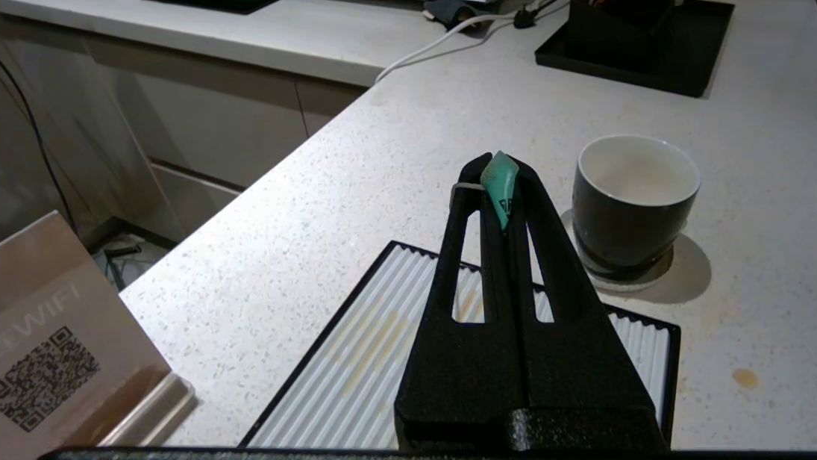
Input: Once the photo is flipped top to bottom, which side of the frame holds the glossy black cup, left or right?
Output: right
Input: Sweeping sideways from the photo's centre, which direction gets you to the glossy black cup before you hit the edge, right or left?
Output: right
